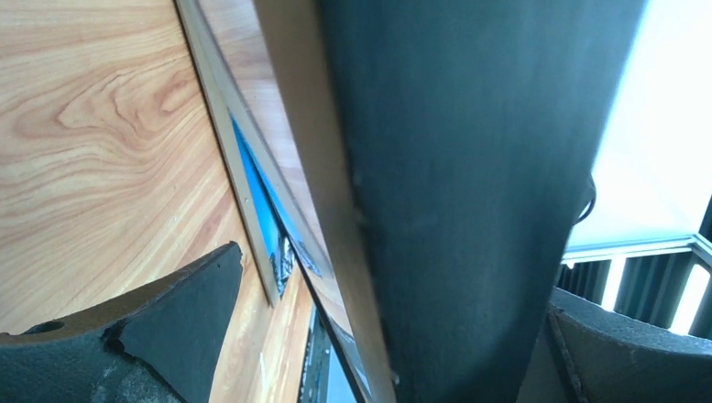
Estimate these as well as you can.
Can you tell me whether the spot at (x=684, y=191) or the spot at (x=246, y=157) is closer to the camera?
the spot at (x=246, y=157)

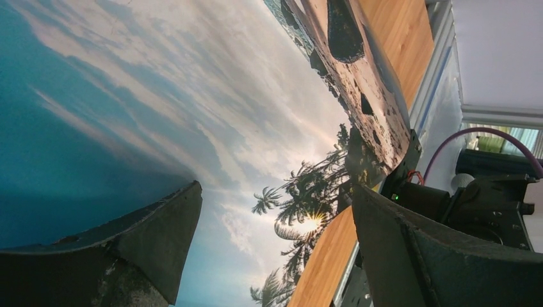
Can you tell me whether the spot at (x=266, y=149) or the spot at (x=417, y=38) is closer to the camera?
the spot at (x=266, y=149)

